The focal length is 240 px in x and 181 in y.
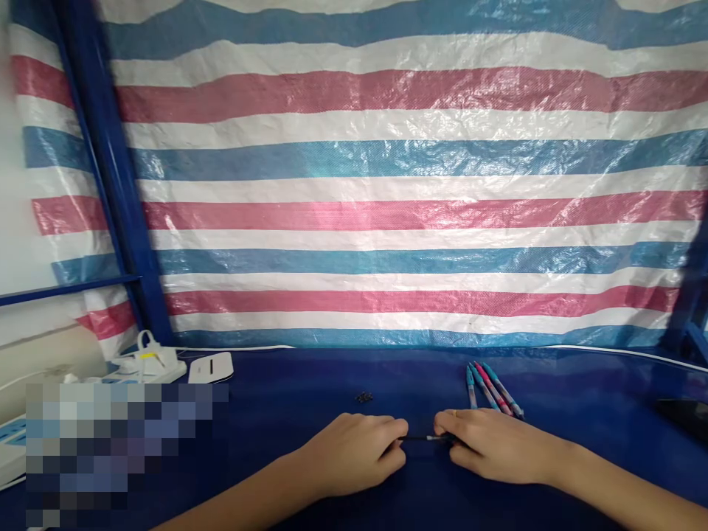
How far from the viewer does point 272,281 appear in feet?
1.972

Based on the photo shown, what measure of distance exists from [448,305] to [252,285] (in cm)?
46.8

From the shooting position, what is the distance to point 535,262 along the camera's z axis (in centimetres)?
45.4

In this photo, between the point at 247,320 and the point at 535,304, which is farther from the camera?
the point at 247,320

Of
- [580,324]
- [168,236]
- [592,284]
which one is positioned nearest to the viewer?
[592,284]

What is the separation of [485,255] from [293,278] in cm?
44.5

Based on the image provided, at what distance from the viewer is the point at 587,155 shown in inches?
14.35

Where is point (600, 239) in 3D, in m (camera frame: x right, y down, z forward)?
(0.490, -0.071, 0.391)

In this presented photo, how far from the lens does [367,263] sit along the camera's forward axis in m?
0.531

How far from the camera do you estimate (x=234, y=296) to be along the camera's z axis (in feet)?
2.079

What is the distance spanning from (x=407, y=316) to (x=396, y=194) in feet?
1.219

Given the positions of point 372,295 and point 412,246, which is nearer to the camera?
point 412,246

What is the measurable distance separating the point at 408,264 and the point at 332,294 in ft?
0.683

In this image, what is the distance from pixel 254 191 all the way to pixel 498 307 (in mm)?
622

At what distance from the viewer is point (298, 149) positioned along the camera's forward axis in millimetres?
449

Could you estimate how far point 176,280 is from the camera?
0.637 meters

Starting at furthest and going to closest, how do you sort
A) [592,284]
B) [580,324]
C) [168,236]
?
[168,236], [580,324], [592,284]

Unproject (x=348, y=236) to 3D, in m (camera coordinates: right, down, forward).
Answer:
(-0.009, -0.083, 0.509)

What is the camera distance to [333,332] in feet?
2.015

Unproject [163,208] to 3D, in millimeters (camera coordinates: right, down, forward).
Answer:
(-400, -165, 590)

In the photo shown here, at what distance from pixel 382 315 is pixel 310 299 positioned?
0.182 meters

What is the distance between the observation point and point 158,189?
1.893 ft
